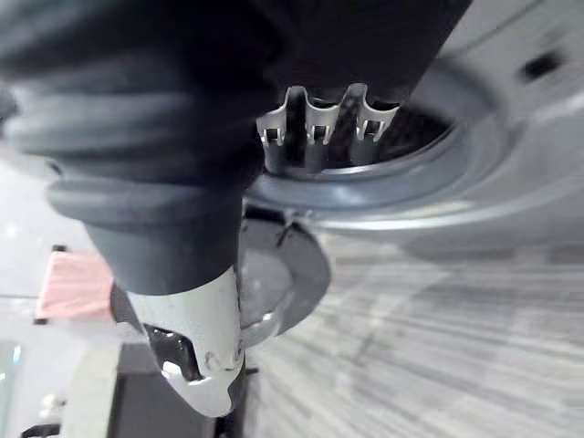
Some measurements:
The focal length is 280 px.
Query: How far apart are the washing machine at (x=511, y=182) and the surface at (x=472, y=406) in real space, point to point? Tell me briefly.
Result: About 47.7 cm.
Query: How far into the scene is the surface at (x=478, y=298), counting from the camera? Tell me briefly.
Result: Roughly 53.2 cm from the viewpoint.
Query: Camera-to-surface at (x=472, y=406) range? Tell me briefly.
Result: Roughly 51.2 cm from the viewpoint.
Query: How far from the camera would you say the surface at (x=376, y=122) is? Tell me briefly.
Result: About 12.3 cm from the camera.
